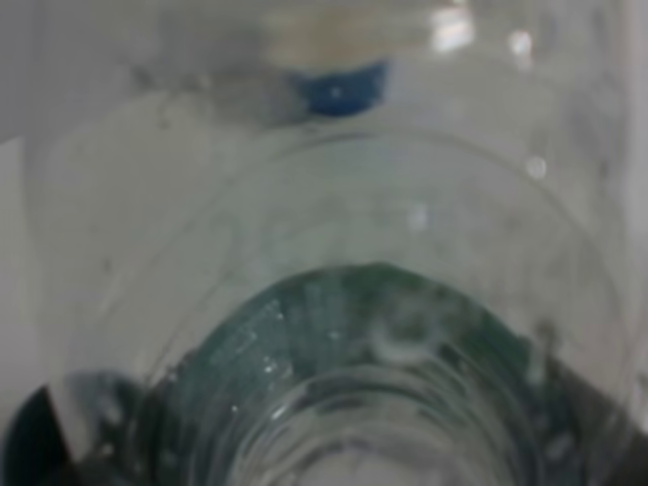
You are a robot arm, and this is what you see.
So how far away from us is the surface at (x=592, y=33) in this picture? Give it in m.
0.440 meters
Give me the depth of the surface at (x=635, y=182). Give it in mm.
386 millimeters
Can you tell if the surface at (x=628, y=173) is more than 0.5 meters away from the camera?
No
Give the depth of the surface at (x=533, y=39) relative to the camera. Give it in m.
0.444 meters
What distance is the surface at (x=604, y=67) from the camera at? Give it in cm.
42.6 centimeters
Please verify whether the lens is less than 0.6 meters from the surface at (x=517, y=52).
Yes
